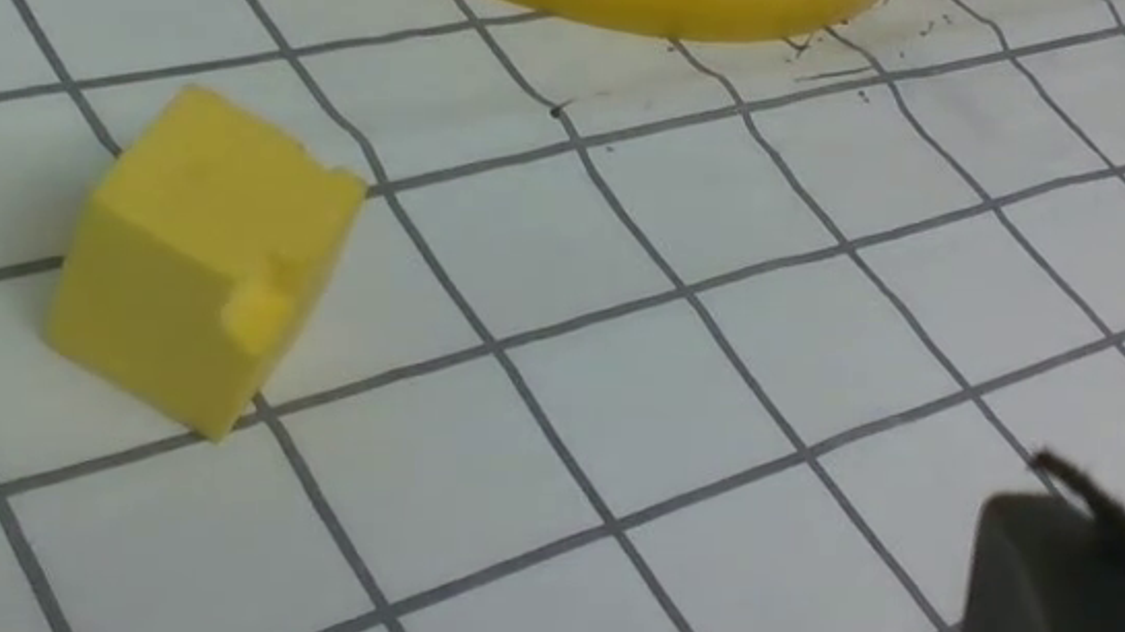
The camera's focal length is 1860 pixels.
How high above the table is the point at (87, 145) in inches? 0.0 in
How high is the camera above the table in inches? 9.4 in
